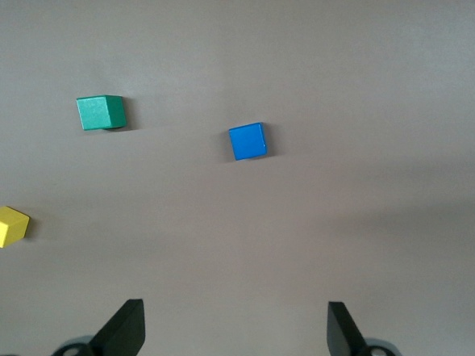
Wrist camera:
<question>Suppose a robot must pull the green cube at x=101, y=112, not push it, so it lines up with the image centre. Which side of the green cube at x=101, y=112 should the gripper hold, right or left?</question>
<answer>Right.</answer>
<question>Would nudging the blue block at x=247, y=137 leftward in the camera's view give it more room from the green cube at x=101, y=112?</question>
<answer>No.</answer>
